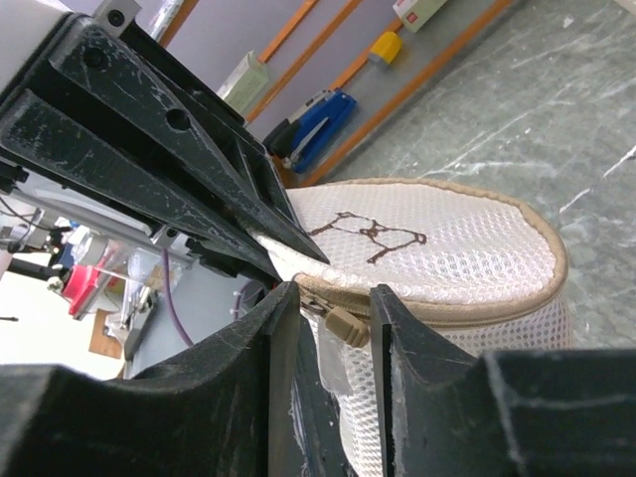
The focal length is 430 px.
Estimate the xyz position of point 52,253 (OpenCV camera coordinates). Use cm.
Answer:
(-86.1, 5.0, 146.3)

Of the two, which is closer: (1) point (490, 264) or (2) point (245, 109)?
(1) point (490, 264)

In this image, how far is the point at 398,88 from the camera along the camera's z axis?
61.2cm

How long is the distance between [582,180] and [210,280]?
2.192 ft

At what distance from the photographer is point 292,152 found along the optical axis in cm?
71.9

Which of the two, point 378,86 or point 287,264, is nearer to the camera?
point 287,264

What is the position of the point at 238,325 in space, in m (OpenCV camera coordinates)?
(-0.019, 0.020, 0.103)

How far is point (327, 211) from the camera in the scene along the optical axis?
0.765ft

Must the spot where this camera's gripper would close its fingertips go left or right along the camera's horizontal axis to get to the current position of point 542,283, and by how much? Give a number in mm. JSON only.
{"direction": "right", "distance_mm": 83}

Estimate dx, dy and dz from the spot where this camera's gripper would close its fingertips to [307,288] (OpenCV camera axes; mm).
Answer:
(-10, 1, 12)

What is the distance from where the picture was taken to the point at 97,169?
0.17 m

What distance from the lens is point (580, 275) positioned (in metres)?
0.32

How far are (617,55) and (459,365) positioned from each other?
0.44 m

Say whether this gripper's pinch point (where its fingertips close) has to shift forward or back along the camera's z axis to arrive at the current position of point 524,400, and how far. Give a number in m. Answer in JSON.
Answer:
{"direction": "back", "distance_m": 0.119}

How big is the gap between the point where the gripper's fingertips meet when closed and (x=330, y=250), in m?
0.05

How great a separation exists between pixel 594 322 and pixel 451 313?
22.4 cm

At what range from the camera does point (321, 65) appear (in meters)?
0.72

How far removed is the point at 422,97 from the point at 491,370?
0.59 m

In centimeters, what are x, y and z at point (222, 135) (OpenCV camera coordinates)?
(-4.4, -4.8, 20.5)

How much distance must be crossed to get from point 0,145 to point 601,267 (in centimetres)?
36.9

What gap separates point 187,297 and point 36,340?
2.49 m

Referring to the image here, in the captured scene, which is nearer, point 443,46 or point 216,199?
point 216,199

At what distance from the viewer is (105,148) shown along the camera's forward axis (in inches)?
6.55

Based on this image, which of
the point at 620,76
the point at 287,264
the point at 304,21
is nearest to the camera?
the point at 287,264

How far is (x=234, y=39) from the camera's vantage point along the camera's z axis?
2.214 feet

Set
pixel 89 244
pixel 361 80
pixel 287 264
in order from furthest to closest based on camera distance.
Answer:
pixel 89 244 → pixel 361 80 → pixel 287 264

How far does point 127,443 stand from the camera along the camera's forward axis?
0.152ft
